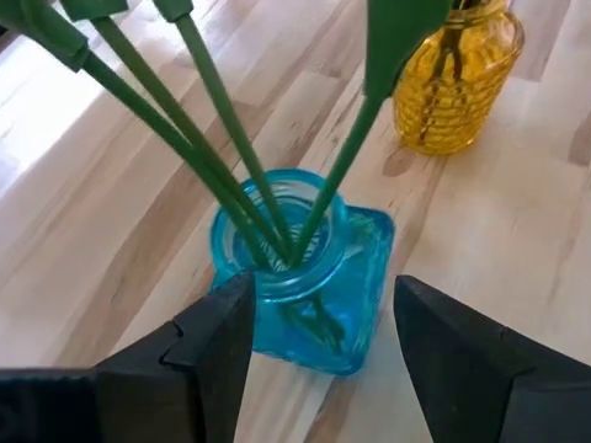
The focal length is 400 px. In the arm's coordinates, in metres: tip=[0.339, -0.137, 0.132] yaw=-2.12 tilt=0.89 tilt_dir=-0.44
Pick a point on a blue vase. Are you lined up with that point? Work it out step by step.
Blue vase: pixel (304, 289)
Where the gripper would land, going straight down: (337, 329)
Offset right in the image ≈ -0.008 m
Offset up in the image ≈ 0.006 m
Image right, in the arm's axes = (cos(yaw), sin(yaw)) = (cos(-2.12), sin(-2.12)) = (-0.522, -0.853)
Image up, in the arm's axes = (-sin(yaw), cos(yaw)) = (0.853, -0.522)
Move = offset right × image right + offset up × image up = -0.008 × (-0.522, -0.853) + 0.006 × (0.853, -0.522) = (0.009, 0.004) m
New position = tip + move = (0.339, -0.137) + (0.009, 0.004) = (0.348, -0.133) m
Length of the move = √(0.009² + 0.004²) = 0.010 m
Lined up (within 0.02 m)? 0.010 < 0.02, so yes
